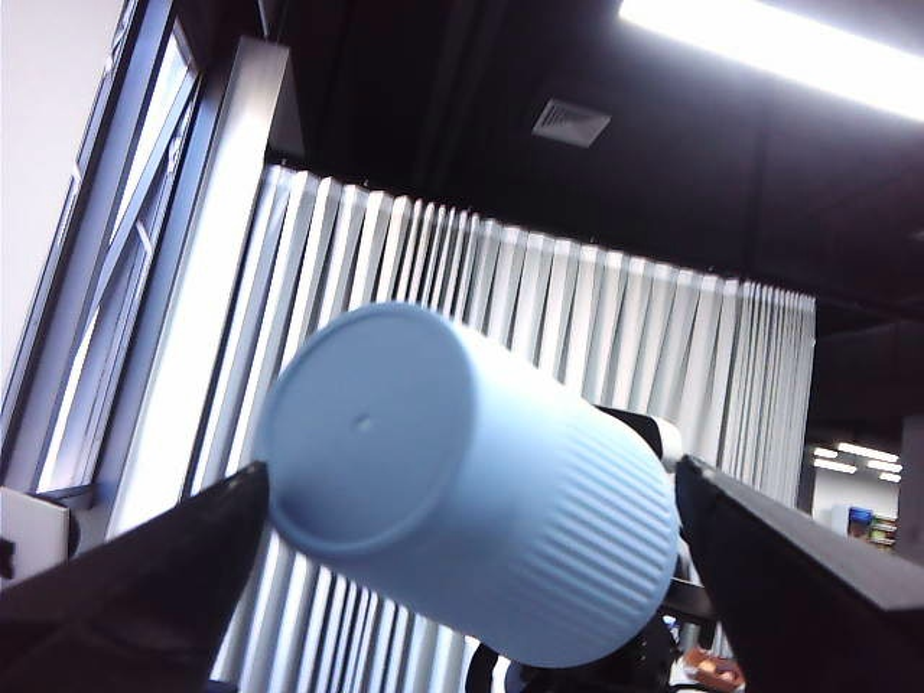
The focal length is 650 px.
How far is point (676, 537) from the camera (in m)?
0.147
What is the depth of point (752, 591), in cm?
10.5
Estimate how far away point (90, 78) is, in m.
1.583
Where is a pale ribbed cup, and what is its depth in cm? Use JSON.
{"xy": [477, 490], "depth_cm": 11.7}
